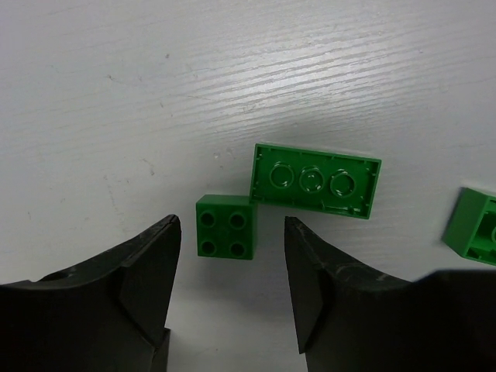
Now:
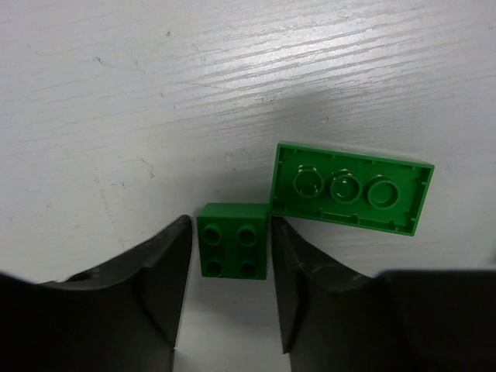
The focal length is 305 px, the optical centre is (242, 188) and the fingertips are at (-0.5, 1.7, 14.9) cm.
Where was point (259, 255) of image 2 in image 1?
[246, 237]
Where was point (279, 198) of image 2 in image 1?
[258, 189]
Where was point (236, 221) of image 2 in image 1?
[228, 208]
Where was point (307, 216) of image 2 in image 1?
[282, 204]
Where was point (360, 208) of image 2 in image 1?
[324, 196]
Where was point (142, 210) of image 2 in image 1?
[144, 203]
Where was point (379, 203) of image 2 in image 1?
[339, 192]
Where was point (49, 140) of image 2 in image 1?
[65, 144]
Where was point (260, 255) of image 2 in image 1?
[247, 237]
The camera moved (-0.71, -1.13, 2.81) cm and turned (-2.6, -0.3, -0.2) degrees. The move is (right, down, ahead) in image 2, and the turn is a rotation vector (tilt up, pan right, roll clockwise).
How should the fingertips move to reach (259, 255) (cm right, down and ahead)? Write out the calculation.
Same point in image 1: (246, 237)
Lens distortion: small
With the camera's turn undone = (246, 237) rotated by (2.6, 0.3, 0.2) degrees = (247, 223)
Parallax in y = 223 - 255 = -32 px
Pixels from centre = 223 - 188 = 35 px
Depth = (focal length × move down - pixels from centre × move ahead) / parallax = (305 × (-1.13) - 35 × 2.81) / (-32) = (-344.65 - 98.35) / (-32) = -443 / (-32) = 13.8 cm
Right of the camera = (x - centre x) × depth / focal length = (259 - 242) × 13.8 / 305 = 0.8 cm
Down from the camera = (y - centre y) × depth / focal length = (255 - 188) × 13.8 / 305 = 3.0 cm
Offset = (right, down, depth) - fingertips = (0.8, 3.0, 13.8) - (-0.5, 1.7, 14.9) = (1.3, 1.3, -1.1) cm
If I closed now, would that point be between the fingertips? yes
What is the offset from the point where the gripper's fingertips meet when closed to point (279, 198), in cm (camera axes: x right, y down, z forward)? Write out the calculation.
Same point in image 1: (258, 189)
Lens distortion: small
With the camera's turn undone = (258, 189) rotated by (2.6, 0.3, 0.2) degrees = (260, 175)
Parallax in y = 175 - 198 = -23 px
Pixels from centre = 175 - 188 = -13 px
Depth = (focal length × move down - pixels from centre × move ahead) / parallax = (305 × (-1.13) - (-13) × 2.81) / (-23) = (-344.65 - (-36.53)) / (-23) = -308.12 / (-23) = 13.4 cm
Right of the camera = (x - centre x) × depth / focal length = (279 - 242) × 13.4 / 305 = 1.6 cm
Down from the camera = (y - centre y) × depth / focal length = (198 - 188) × 13.4 / 305 = 0.4 cm
Offset = (right, down, depth) - fingertips = (1.6, 0.4, 13.4) - (-0.5, 1.7, 14.9) = (2.1, -1.3, -1.5) cm
If I closed now, would that point be between the fingertips? no
